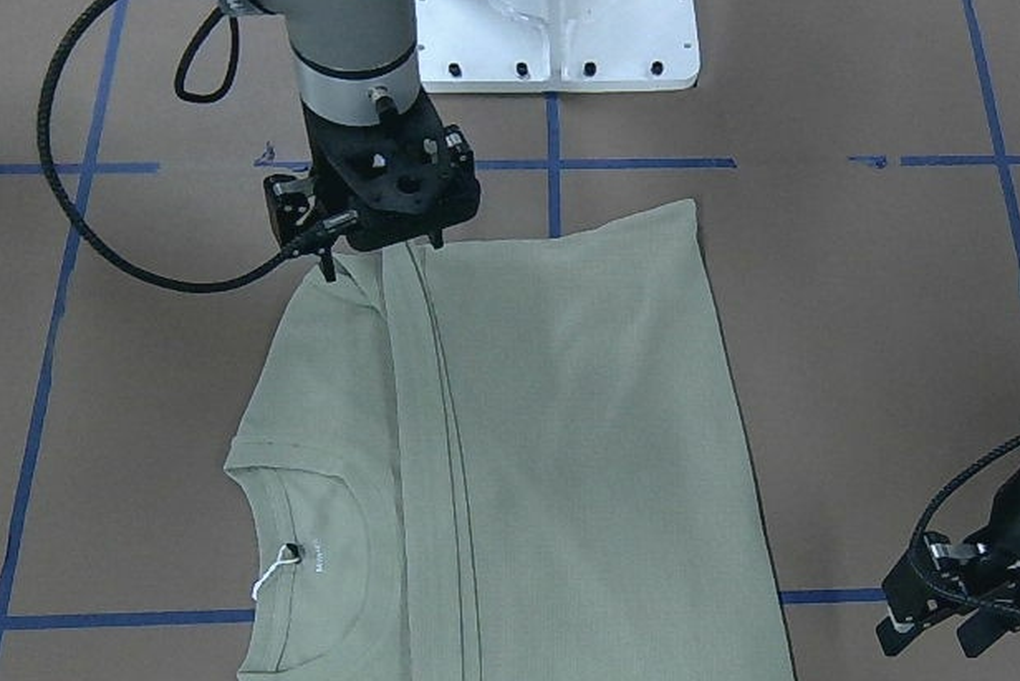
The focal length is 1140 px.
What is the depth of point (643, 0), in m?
1.064
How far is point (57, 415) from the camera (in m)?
0.880
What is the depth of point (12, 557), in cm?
83.3
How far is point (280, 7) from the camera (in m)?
0.628
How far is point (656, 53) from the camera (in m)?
1.037
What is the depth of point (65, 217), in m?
0.950
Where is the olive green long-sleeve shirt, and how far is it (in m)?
(515, 603), 0.825 m
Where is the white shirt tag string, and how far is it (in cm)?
(280, 559), 83.5 cm
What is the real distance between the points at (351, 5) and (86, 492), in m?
0.438
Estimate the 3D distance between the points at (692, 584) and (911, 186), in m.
0.424
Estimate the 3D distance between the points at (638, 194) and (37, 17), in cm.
56.9
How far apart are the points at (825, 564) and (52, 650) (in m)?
0.559
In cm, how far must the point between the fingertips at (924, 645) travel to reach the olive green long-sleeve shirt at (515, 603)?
28.7
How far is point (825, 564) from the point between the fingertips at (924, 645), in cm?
12.8
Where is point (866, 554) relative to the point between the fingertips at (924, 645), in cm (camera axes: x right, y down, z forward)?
-1.4, -4.9, 11.8
